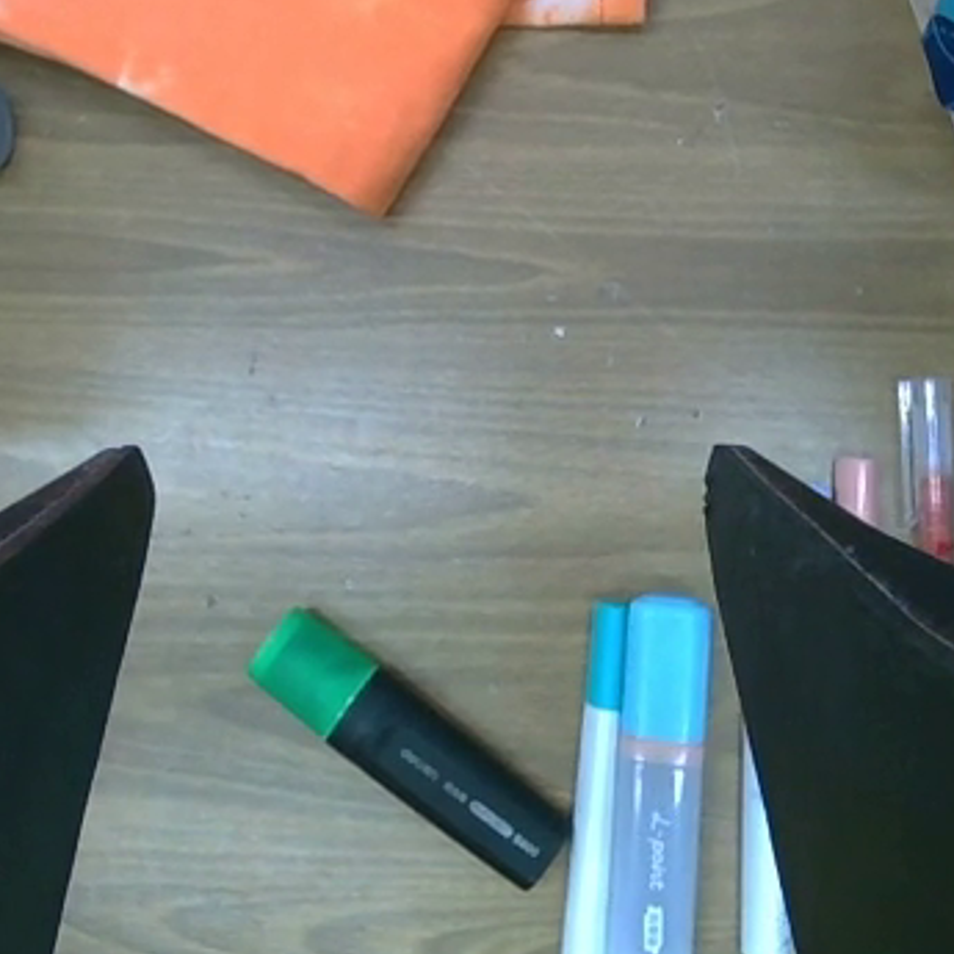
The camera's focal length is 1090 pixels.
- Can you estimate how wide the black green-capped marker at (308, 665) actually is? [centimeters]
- Around 2.5 cm.
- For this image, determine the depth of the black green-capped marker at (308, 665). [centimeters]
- Around 32.4 cm.
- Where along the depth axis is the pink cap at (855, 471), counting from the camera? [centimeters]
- Around 32.2 cm.
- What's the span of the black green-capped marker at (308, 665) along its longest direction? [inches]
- Around 4.1 in.
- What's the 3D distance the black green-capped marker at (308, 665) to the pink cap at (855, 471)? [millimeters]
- Around 173 mm.
